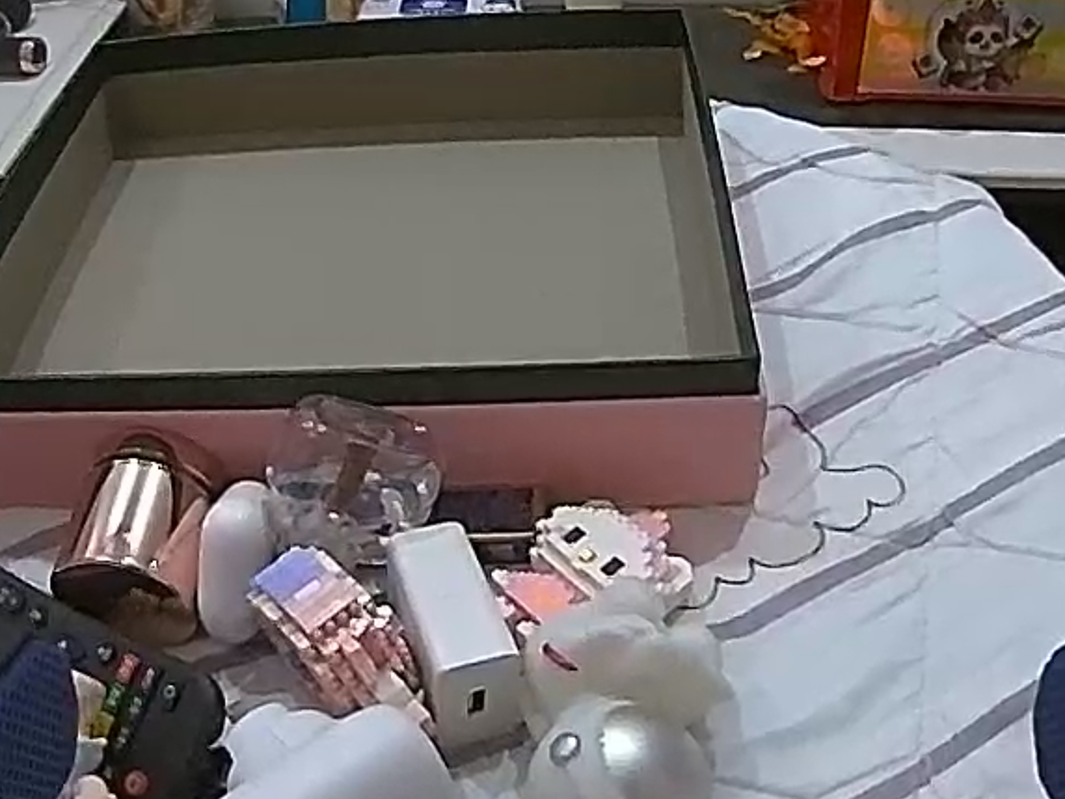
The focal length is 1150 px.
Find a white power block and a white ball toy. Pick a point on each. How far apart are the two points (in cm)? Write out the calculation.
White power block: at (455, 632), depth ≈ 28.9 cm
White ball toy: at (624, 783), depth ≈ 24.8 cm
Offset across the image ≈ 4.9 cm
Depth offset = 28.9 - 24.8 = 4.1 cm
Total distance = √(offset across the image² + depth offset²) = √(4.9² + 4.1²) = 6.4 cm
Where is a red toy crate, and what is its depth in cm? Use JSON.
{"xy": [961, 21], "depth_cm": 108.4}
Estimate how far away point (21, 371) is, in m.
0.42
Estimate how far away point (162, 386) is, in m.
0.33
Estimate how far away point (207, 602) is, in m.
0.31
